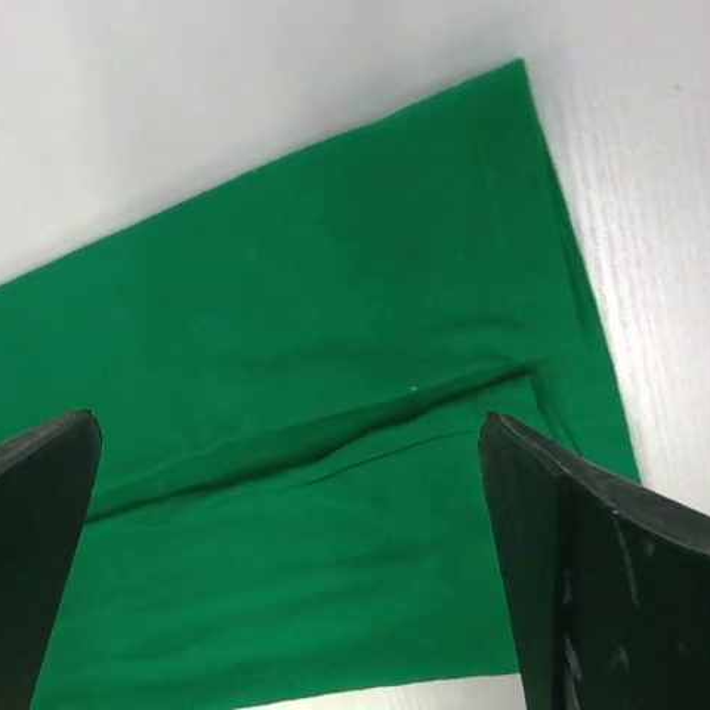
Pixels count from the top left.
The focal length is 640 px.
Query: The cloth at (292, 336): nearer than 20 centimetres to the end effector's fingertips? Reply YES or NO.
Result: YES
